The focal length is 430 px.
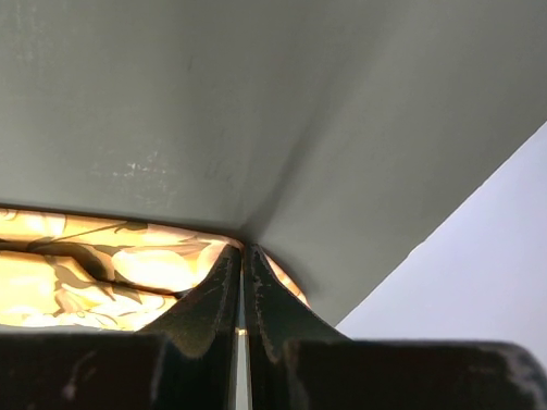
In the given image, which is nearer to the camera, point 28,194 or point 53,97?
point 53,97

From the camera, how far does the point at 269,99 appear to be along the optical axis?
0.329ft

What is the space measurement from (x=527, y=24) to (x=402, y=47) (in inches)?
1.14

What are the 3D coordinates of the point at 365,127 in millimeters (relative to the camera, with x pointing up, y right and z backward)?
(20, 24, -112)

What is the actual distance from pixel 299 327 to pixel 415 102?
64 millimetres

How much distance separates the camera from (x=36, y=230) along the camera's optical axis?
122 mm

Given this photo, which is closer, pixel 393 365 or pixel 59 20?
pixel 393 365

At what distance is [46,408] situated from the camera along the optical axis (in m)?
0.030

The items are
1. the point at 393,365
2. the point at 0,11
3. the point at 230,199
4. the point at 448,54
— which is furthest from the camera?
the point at 230,199

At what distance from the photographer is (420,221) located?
0.147m

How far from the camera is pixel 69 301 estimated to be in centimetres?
14.0

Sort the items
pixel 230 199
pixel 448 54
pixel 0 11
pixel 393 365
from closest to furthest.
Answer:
pixel 393 365, pixel 0 11, pixel 448 54, pixel 230 199

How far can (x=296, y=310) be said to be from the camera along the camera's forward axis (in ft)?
0.295

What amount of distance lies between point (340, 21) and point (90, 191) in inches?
3.08

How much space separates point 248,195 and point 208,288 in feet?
0.113

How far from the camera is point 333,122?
4.28 inches

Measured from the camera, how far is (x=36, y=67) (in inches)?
3.36

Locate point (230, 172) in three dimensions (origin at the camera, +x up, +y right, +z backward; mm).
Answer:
(9, -12, -117)

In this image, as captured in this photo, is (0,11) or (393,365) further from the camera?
(0,11)

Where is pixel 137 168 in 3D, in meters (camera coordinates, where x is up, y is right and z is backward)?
(0.010, -0.036, -0.111)

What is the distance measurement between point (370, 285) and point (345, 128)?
3.45 inches

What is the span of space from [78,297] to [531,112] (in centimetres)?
14.8

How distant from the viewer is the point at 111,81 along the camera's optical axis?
9.0 centimetres
